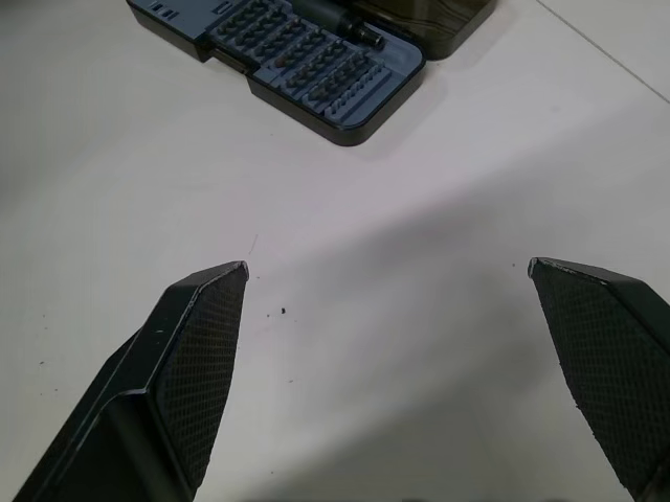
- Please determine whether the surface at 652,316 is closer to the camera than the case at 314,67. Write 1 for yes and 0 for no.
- 1
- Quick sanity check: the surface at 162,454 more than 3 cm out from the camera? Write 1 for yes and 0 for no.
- 1
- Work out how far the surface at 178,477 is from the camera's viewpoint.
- 6.5 cm from the camera.
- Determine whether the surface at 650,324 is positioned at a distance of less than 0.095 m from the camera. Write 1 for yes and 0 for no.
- 1
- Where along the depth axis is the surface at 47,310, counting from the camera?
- 18.9 cm, roughly.
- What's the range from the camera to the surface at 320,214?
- Approximately 20.5 cm.
